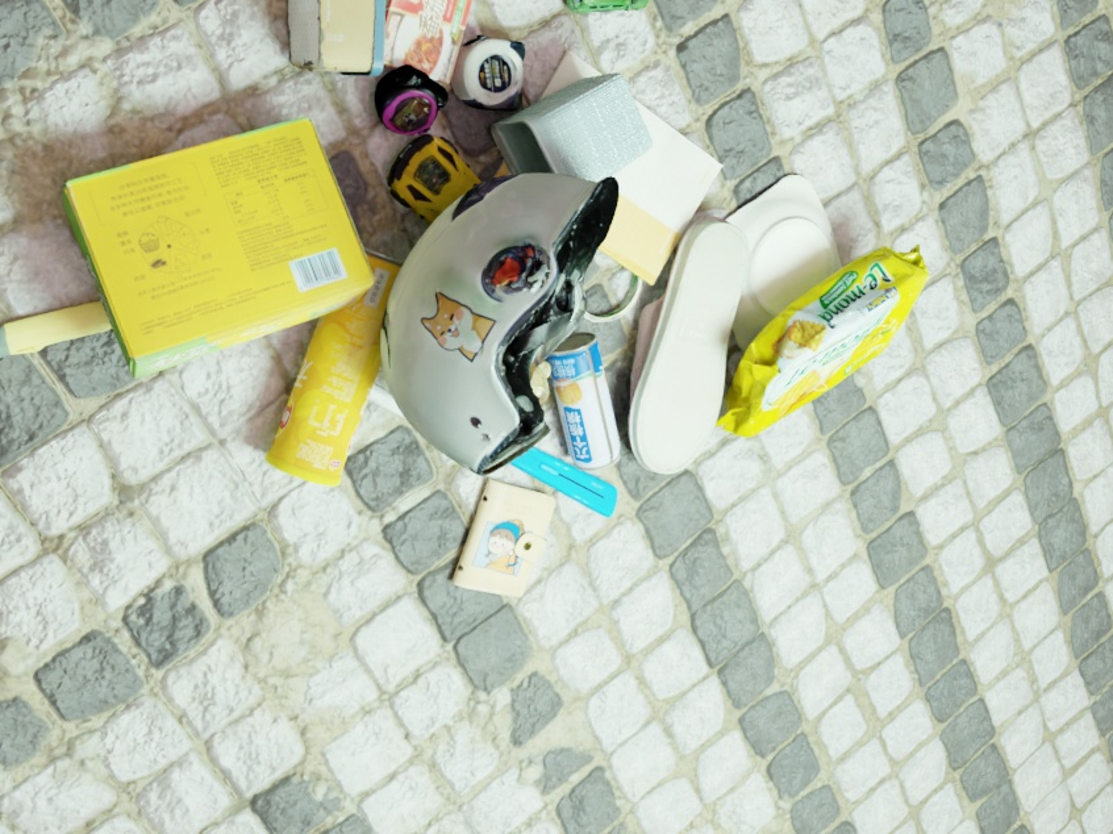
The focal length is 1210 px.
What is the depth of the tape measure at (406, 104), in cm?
106.8
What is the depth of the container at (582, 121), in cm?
111.9
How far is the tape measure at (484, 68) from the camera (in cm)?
111.0
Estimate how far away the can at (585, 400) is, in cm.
122.1
